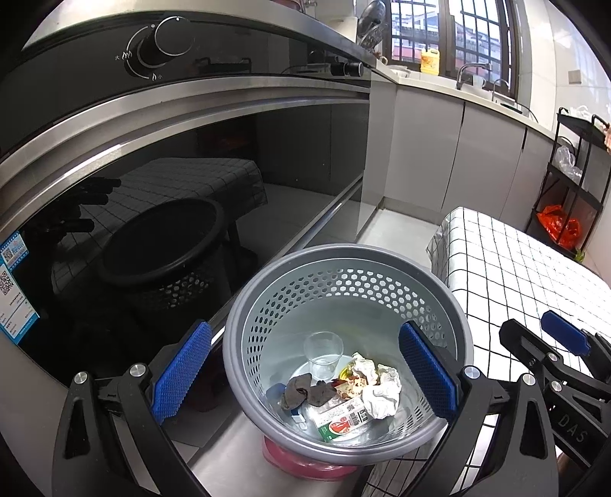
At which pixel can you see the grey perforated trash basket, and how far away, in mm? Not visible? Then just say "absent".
column 252, row 306, 262 millimeters
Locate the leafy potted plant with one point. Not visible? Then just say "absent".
absent
